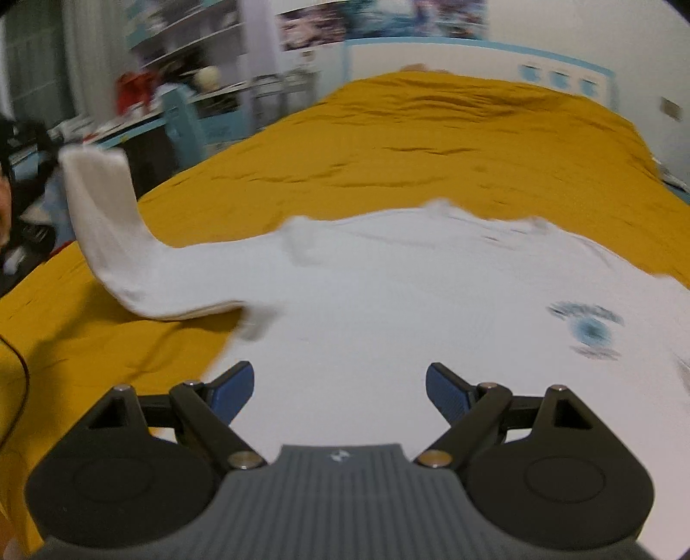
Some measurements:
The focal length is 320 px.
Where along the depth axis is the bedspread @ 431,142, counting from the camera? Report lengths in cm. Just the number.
88.4
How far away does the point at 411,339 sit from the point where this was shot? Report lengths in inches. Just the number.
11.3
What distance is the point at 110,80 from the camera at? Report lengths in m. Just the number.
1.805
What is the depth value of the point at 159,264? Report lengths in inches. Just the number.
16.3
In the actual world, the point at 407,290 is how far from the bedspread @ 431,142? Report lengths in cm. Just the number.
72.6
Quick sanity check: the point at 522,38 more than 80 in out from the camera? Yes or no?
No
